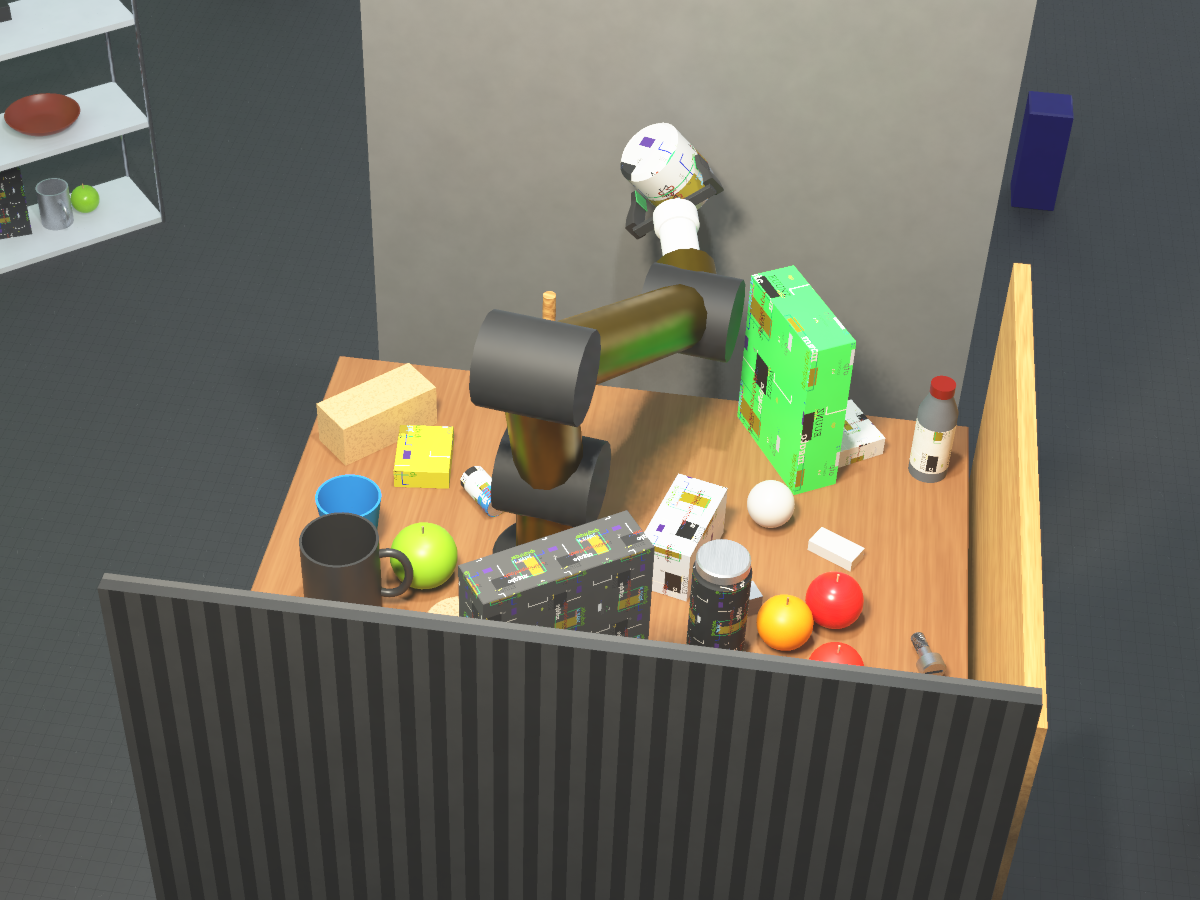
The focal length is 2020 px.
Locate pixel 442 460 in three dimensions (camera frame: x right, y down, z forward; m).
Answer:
(-0.191, 0.013, 2.445)

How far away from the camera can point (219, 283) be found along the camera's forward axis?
163.01 inches

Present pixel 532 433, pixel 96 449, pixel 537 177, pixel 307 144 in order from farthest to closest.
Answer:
pixel 307 144 > pixel 96 449 > pixel 537 177 > pixel 532 433

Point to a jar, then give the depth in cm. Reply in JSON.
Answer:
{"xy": [720, 595], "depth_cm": 216.0}

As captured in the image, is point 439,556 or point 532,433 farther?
point 439,556

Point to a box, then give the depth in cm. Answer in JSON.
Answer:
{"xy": [684, 532], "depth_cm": 229.7}

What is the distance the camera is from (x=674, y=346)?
7.537 ft

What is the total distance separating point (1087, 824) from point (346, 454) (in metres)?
1.405

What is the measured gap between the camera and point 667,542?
228.3 centimetres

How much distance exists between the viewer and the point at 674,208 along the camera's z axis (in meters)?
2.488

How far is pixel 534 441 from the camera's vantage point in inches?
83.10

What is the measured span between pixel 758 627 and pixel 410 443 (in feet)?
1.663

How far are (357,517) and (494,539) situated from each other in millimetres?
199

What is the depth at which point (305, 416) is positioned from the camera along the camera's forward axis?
383.5cm

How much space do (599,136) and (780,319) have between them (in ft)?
1.422

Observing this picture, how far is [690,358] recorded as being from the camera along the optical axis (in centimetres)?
286.8

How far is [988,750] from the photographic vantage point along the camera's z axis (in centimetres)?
177.9

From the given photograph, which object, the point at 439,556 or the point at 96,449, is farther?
the point at 96,449

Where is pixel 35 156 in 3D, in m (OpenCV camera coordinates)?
(-1.127, -0.586, 4.029)
